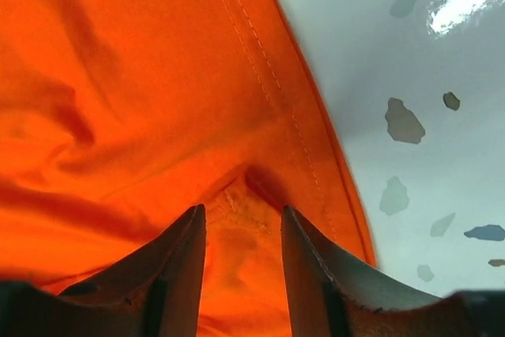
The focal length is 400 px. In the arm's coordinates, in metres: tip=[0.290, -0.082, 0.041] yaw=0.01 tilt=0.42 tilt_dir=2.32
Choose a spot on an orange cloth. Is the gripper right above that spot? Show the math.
Orange cloth: pixel (113, 80)
Spot straight below the gripper: (263, 170)
Offset right in the image ~ -0.066 m
Offset up in the image ~ 0.036 m
Image right, in the arm's axes = (cos(yaw), sin(yaw)) = (cos(0.01), sin(0.01)) = (1.000, 0.010)
Image up, in the arm's axes = (-sin(yaw), cos(yaw)) = (-0.010, 1.000)
Move = offset right * image right + offset up * image up = -0.066 * (1.000, 0.010) + 0.036 * (-0.010, 1.000) = (-0.066, 0.035) m
Goal = tip + move = (0.290, -0.082) + (-0.066, 0.035) = (0.224, -0.047) m
Length of the move = sqrt((-0.066)**2 + 0.035**2) = 0.075 m
Lined up (within 0.02 m)? 0.075 >= 0.02, so no
